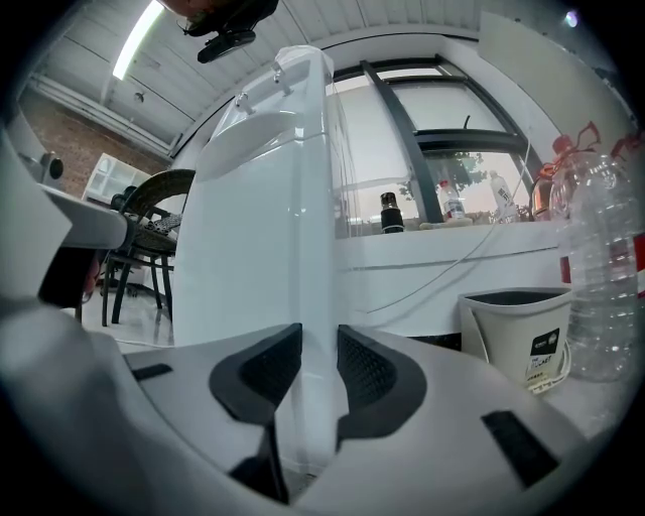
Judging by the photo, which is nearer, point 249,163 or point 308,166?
point 308,166

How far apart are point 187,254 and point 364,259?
1.298 ft

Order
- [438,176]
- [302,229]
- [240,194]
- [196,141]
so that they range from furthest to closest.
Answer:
[196,141], [438,176], [240,194], [302,229]

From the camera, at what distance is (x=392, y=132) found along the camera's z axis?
2.626ft

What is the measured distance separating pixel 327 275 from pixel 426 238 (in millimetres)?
382

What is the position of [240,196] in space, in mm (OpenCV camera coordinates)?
(-88, -60, 148)

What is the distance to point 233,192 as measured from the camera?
5.99 inches

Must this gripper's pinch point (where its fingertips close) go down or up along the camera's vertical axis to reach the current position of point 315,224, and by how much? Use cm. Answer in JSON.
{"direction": "up", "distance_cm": 7.5}

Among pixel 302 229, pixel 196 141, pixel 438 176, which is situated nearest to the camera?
pixel 302 229

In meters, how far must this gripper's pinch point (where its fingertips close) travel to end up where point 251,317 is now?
0.066

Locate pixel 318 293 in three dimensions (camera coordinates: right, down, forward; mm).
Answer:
(-2, 32, 112)

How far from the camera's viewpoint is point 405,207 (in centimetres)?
70.7

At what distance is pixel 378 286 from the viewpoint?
39.2 centimetres

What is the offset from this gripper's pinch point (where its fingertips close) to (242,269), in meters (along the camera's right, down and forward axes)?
(-0.070, -0.036, 0.032)

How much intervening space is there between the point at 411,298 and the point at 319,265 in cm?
35.2

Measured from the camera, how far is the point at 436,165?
71.8 cm

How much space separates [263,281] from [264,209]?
68mm

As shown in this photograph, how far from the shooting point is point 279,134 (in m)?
0.142

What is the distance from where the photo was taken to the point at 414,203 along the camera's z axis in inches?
27.10

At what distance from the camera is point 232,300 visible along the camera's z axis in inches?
5.49

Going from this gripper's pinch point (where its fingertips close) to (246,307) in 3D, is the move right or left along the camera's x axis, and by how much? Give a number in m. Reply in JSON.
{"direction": "left", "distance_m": 0.066}

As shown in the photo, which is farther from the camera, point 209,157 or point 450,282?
point 450,282

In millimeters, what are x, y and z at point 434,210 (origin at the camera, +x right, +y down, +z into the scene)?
(488, -180, 558)

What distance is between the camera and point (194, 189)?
0.193 m

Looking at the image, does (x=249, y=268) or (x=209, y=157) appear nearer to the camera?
(x=249, y=268)

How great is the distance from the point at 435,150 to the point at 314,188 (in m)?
1.068

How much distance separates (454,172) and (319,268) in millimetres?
1071
